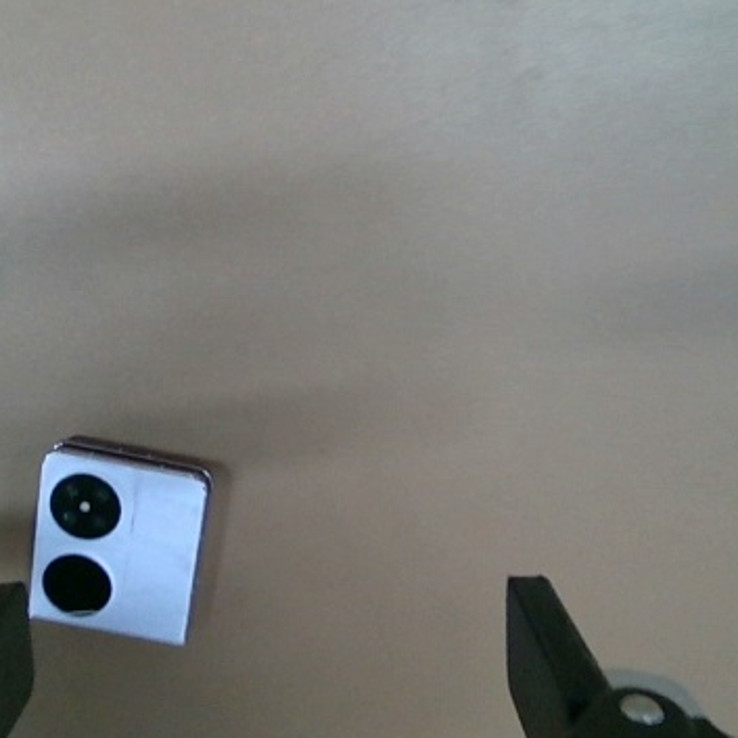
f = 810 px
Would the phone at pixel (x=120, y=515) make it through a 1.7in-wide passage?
no

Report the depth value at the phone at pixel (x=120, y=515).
Approximately 14.0in.

